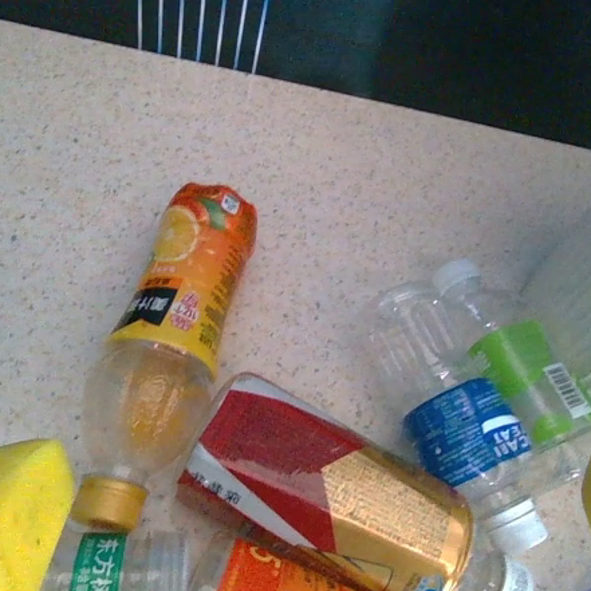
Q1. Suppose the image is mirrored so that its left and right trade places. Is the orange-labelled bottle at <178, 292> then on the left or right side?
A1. right

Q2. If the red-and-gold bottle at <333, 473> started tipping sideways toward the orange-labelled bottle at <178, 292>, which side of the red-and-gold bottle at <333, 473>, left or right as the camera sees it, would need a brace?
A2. left

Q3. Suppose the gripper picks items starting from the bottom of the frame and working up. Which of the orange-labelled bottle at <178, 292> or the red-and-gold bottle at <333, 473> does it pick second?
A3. the orange-labelled bottle

